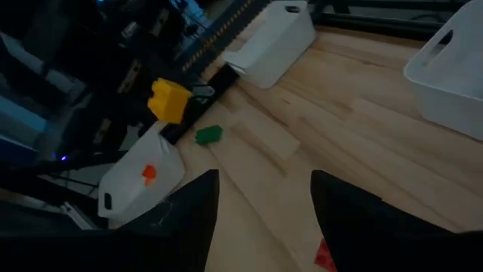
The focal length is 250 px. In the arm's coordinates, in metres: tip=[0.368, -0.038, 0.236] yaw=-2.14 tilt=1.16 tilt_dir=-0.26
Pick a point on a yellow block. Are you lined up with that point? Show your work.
Yellow block: pixel (167, 104)
Going straight down, the gripper lands: below the image
Offset right in the image ≈ -0.090 m
Offset up in the image ≈ 0.099 m
Image right, in the arm's axes = (cos(yaw), sin(yaw)) = (cos(-2.14), sin(-2.14)) = (-0.539, -0.842)
Image up, in the arm's axes = (-sin(yaw), cos(yaw)) = (0.842, -0.539)
Move = offset right × image right + offset up × image up = -0.090 × (-0.539, -0.842) + 0.099 × (0.842, -0.539) = (0.132, 0.022) m
New position = tip + move = (0.368, -0.038) + (0.132, 0.022) = (0.500, -0.016) m
Distance to move = √(0.132² + 0.022²) = 0.134 m
Lined up (within 0.02 m)? 0.134 ≥ 0.02, so no
